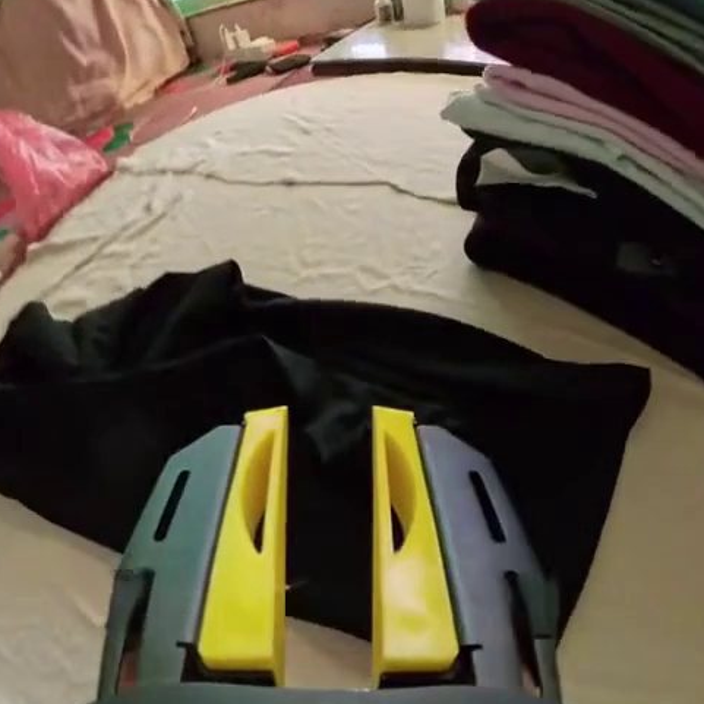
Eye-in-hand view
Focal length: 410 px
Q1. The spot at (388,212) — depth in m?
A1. 0.463 metres

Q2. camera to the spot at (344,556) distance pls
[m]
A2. 0.240 metres

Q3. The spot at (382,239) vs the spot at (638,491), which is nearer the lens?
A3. The spot at (638,491)

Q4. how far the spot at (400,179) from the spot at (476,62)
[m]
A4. 0.460 metres

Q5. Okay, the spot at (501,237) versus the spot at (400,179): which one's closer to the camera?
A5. The spot at (501,237)

